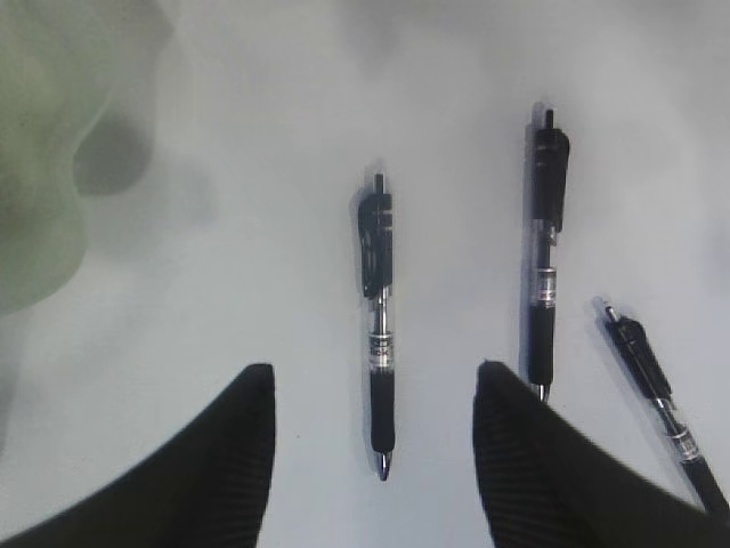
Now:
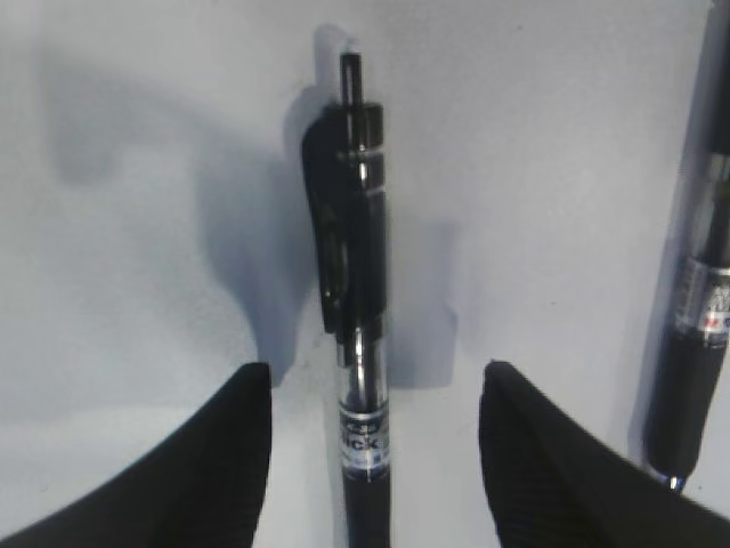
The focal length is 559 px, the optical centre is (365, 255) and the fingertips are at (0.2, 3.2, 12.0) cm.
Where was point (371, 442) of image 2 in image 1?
[385, 351]
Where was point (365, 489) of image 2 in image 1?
[381, 379]
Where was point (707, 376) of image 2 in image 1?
[548, 323]
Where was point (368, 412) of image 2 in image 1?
[384, 334]
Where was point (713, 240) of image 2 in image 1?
[540, 258]
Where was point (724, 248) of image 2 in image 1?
[544, 260]
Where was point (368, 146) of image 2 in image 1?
[385, 209]
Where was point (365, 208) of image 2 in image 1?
[384, 235]
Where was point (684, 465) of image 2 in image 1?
[547, 378]
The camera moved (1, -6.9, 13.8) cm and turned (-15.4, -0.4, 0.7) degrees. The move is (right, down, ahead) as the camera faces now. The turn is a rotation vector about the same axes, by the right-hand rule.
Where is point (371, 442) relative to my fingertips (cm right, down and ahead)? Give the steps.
Same point in image 1: (385, 351)
Lens distortion: small
Corrected for the turn = (385, 351) rotated by (15.4, 0.4, -0.7) degrees = (389, 199)
Parallax in y = 199 − 442 = -243 px
Pixels from centre = 199 − 255 = -56 px
Depth = (focal length × move down − pixels from centre × move ahead) ÷ parallax = (559 × (-6.9) − (-56) × 13.8) ÷ (-243) = (-3857.1 − (-772.8)) ÷ (-243) = -3084.3 ÷ (-243) = 12.7 cm
Right of the camera = (x − centre x) × depth ÷ focal length = (371 − 365) × 12.7 ÷ 559 = 0.1 cm
Down from the camera = (y − centre y) × depth ÷ focal length = (442 − 255) × 12.7 ÷ 559 = 4.2 cm
Offset = (right, down, depth) − fingertips = (0.1, 4.2, 12.7) − (0.2, 3.2, 12.0) = (-0.1, 1.0, 0.7) cm
Would the fingertips close on that exact spot? maybe
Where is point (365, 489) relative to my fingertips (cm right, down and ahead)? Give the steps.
Same point in image 1: (381, 379)
Lens distortion: small
Corrected for the turn = (381, 379) rotated by (15.4, 0.4, -0.7) degrees = (385, 227)
Parallax in y = 227 − 489 = -262 px
Pixels from centre = 227 − 255 = -28 px
Depth = (focal length × move down − pixels from centre × move ahead) ÷ parallax = (559 × (-6.9) − (-28) × 13.8) ÷ (-262) = (-3857.1 − (-386.4)) ÷ (-262) = -3470.7 ÷ (-262) = 13.2 cm
Right of the camera = (x − centre x) × depth ÷ focal length = (365 − 365) × 13.2 ÷ 559 = 0.0 cm
Down from the camera = (y − centre y) × depth ÷ focal length = (489 − 255) × 13.2 ÷ 559 = 5.5 cm
Offset = (right, down, depth) − fingertips = (0.0, 5.5, 13.2) − (0.2, 3.2, 12.0) = (-0.2, 2.3, 1.2) cm
Would the fingertips close on that exact spot? no
